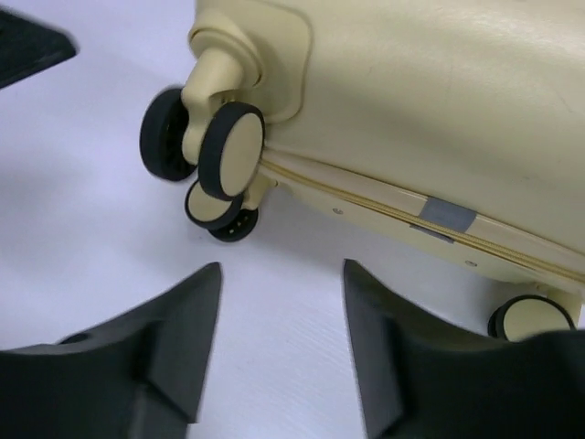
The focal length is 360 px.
### In gripper-forward terms, how far away is the black-and-cream caster wheel at pixel (526, 315) from the tips, in centimetres?
Roughly 5.2 cm

### To center the gripper on the black-and-cream caster wheel at pixel (526, 315), go left or right?
Right

